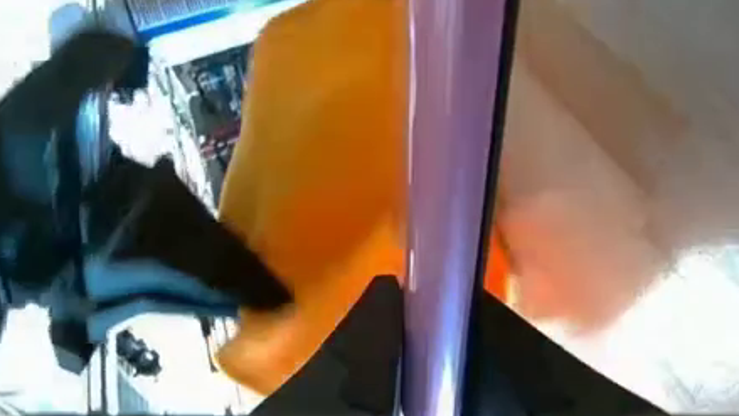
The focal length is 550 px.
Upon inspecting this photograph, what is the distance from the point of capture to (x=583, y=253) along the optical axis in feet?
0.66

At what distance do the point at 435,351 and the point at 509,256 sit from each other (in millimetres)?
205

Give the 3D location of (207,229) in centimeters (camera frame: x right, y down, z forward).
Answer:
(-6.8, 0.9, 23.1)

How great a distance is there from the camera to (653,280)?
162 mm

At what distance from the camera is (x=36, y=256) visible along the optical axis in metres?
0.21

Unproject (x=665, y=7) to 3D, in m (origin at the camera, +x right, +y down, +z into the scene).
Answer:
(0.067, -0.045, 0.121)

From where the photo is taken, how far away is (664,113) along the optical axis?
0.13 metres

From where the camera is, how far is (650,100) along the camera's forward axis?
0.448 ft

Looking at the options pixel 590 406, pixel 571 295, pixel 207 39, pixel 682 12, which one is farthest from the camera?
pixel 207 39

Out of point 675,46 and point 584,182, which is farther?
point 584,182

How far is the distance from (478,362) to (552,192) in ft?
0.48

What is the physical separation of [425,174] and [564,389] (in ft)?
0.10

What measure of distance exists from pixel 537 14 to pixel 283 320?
5.90 inches

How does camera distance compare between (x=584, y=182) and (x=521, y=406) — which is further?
(x=584, y=182)

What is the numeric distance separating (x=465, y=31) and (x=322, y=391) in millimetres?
44

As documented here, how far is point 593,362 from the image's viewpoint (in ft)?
0.73

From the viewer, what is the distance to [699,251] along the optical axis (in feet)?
0.45

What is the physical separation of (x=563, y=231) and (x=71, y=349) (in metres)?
0.23

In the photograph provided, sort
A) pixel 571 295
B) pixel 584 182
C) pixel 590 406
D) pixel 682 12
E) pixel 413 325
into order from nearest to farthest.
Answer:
pixel 590 406 → pixel 413 325 → pixel 682 12 → pixel 584 182 → pixel 571 295

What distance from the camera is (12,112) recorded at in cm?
15.7

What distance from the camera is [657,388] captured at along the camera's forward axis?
0.18 metres

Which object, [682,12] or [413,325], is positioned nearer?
[413,325]

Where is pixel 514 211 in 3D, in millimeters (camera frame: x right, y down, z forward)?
(67, 2, 250)
